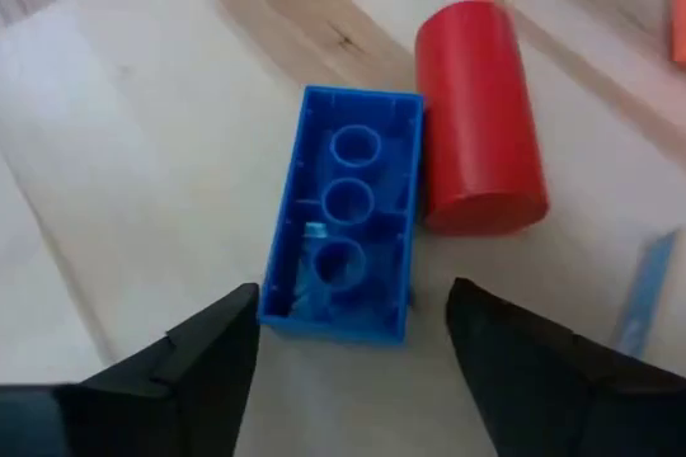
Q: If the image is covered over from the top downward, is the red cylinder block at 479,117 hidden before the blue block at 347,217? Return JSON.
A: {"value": "yes"}
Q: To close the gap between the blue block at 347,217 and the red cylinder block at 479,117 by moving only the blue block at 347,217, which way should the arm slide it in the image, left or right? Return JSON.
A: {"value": "right"}
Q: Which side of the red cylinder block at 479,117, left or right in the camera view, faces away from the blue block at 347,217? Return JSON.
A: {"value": "right"}
